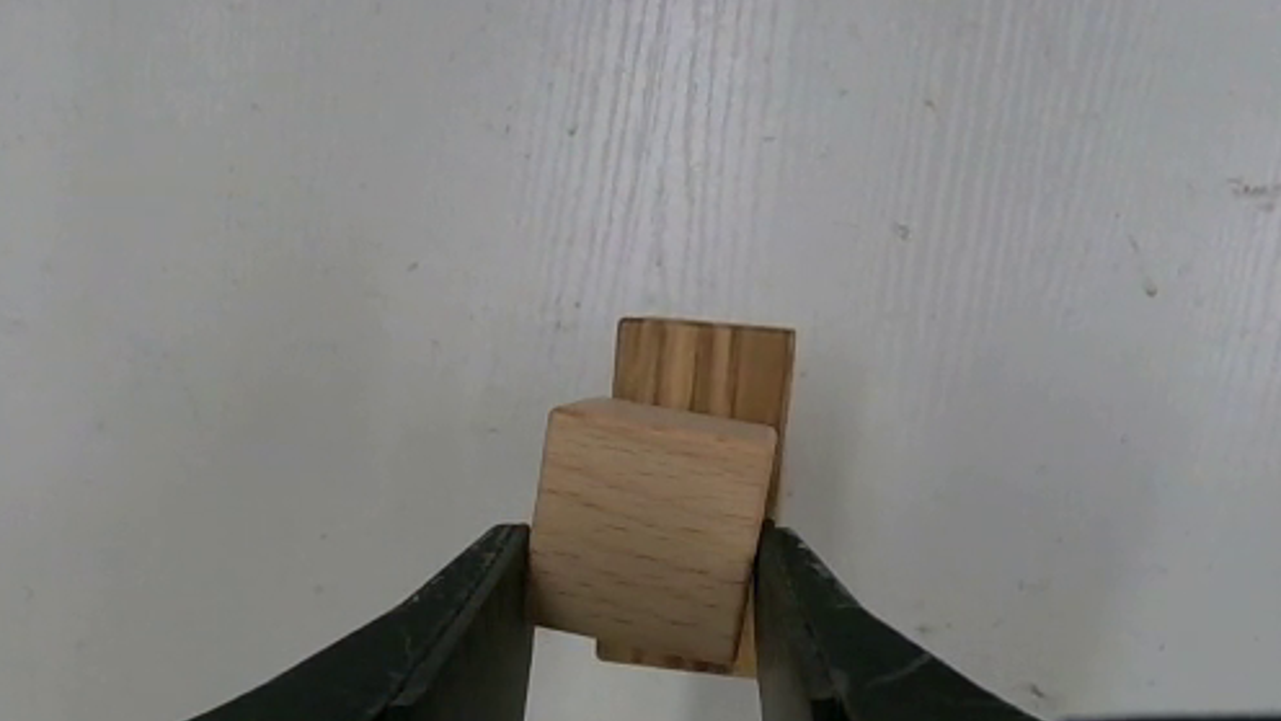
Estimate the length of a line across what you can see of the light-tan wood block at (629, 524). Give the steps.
Actual size ≈ 2.9 cm
Edge pixels: (536, 509), (755, 546)
Size in the image = √((755 − 536)² + (546 − 509)²) = 222 px
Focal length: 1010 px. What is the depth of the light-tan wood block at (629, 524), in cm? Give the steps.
Distance = focal length × actual size ÷ size in the image = 1010 × 2.9 ÷ 222 = 13.2 cm
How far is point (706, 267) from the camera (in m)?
0.267
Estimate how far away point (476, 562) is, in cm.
12.6
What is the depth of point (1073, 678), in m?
0.268
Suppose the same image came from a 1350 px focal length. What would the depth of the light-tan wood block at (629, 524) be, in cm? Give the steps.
Distance = focal length × actual size ÷ size in the image = 1350 × 2.9 ÷ 222 = 17.6 cm
